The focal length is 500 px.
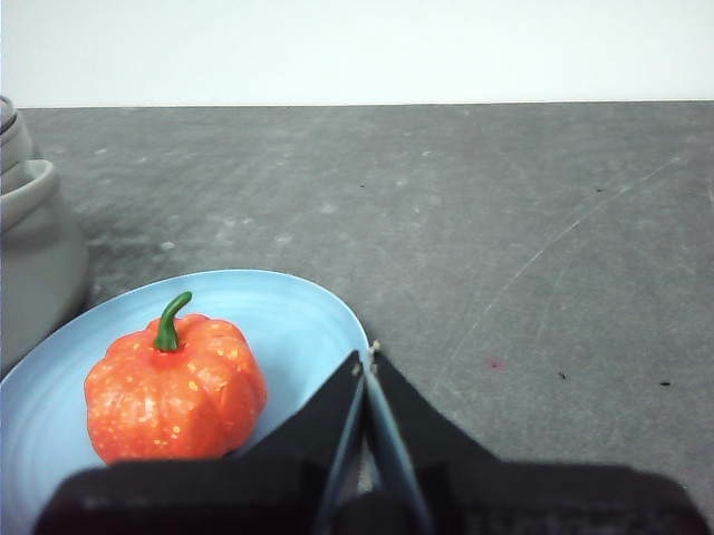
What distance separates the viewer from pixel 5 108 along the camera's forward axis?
1.028 ft

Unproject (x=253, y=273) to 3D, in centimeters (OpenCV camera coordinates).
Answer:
(-7.7, 0.5, 34.5)

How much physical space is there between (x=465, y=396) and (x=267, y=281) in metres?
0.152

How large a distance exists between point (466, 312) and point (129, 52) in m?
0.723

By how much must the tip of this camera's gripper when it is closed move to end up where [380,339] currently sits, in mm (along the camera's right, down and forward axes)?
(10, 21, 185)

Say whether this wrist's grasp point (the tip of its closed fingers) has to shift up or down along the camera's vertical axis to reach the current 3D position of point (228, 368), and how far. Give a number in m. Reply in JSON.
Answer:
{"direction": "down", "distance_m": 0.021}

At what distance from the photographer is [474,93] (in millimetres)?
717

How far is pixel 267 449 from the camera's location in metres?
0.080

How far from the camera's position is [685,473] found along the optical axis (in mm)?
228

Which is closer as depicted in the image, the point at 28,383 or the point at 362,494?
the point at 362,494

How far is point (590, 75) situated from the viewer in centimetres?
67.2

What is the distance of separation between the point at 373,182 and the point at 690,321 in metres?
0.306

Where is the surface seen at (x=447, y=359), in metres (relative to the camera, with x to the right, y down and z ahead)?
(0.049, 0.056, 0.299)

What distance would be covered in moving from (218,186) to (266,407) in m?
0.320

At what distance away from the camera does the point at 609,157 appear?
0.521 m

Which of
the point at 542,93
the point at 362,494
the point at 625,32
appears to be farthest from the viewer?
the point at 542,93

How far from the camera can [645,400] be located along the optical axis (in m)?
0.263

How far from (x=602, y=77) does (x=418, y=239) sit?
1.431ft

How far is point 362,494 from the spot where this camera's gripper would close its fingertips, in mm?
60

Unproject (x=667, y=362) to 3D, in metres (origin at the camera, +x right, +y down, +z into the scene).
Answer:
(0.169, 0.054, 0.283)

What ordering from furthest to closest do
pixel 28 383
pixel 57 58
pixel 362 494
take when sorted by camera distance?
pixel 57 58
pixel 28 383
pixel 362 494

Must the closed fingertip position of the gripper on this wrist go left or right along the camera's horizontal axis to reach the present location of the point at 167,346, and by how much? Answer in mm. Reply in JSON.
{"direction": "left", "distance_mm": 93}

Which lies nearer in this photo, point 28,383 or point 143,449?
point 143,449

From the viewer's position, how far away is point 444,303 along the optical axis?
342 mm

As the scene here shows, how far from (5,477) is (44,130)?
66.6cm

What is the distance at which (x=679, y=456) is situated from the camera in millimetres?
236

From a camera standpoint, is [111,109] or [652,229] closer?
[652,229]
